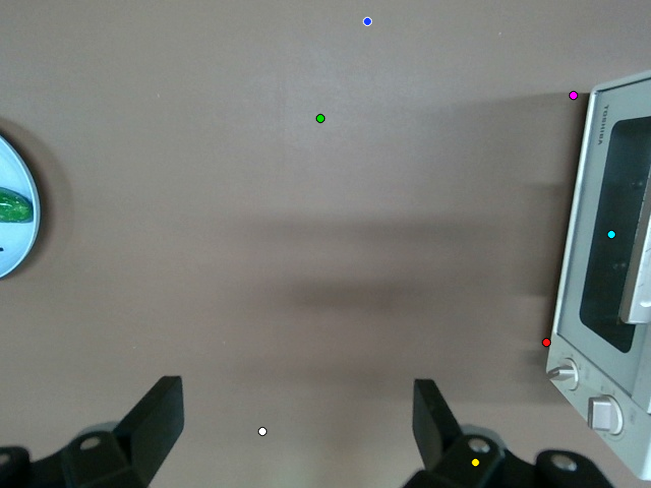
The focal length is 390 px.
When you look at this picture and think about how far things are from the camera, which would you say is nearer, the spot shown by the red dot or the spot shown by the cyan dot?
Closer: the spot shown by the cyan dot

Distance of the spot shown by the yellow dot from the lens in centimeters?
Maybe 8.9 cm.

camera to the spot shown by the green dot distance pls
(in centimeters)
It's roughly 48.8 cm from the lens.

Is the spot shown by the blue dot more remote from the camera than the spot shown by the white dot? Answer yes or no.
no

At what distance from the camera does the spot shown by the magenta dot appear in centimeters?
46.9 cm, roughly.

